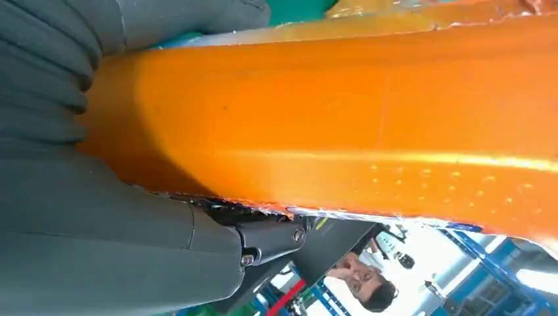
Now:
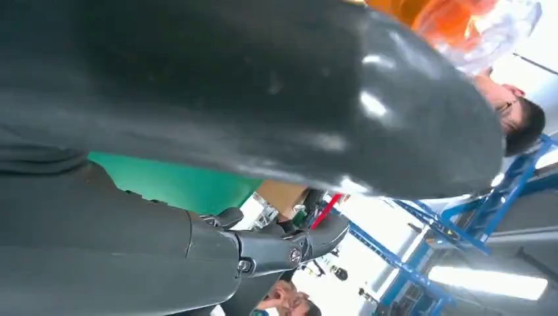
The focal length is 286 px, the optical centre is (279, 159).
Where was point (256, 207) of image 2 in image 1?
hidden
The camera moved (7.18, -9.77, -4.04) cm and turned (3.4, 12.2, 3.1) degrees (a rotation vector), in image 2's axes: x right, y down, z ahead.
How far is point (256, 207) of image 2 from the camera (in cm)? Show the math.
In image 1: hidden, so can't triangulate
Estimated depth ≈ 88.3 cm
